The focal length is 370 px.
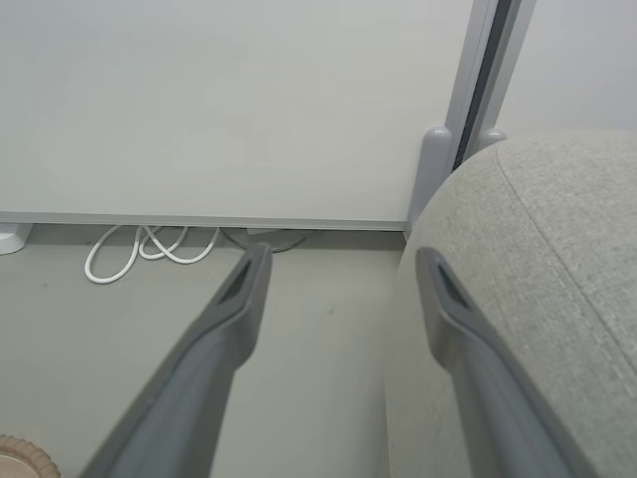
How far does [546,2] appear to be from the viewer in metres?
0.395

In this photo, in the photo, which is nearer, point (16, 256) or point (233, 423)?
point (233, 423)

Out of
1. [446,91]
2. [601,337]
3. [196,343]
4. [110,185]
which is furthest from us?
[110,185]

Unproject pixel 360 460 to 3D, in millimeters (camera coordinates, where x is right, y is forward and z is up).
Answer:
(45, 390, -239)

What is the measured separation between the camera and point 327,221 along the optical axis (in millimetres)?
595

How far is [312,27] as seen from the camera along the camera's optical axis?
16.47 inches

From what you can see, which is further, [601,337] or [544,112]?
[544,112]

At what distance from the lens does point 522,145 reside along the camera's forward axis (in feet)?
0.754

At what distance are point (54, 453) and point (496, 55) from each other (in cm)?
67.9

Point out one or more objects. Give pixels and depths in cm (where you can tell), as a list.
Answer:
- white cable [151, 256]
- wall [170, 83]: 46.2 cm

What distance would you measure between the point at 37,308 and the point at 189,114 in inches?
14.06

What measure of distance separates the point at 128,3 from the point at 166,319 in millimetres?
395

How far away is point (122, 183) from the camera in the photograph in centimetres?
55.3

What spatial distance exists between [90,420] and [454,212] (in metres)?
0.453

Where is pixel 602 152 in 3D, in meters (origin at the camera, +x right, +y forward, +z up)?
(0.160, 0.192, 0.049)

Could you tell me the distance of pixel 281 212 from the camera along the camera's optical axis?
0.585m

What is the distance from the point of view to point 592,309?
0.403 ft

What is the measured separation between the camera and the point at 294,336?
0.516 meters
